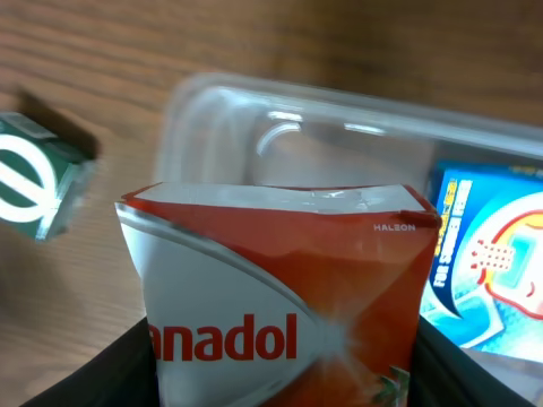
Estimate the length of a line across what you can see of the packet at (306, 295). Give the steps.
Physical size ≈ 5.6 cm
Edges: (144, 295), (420, 295)
Size in the image = 420 − 144 = 276 px
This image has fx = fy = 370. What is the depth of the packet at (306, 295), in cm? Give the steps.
Depth = focal length × physical size ÷ size in the image = 370 × 5.6 ÷ 276 = 7.5 cm
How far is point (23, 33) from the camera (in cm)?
23.3
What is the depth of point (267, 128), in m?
0.227
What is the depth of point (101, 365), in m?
0.063
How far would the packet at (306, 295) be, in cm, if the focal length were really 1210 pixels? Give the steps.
Depth = focal length × physical size ÷ size in the image = 1210 × 5.6 ÷ 276 = 24.6 cm
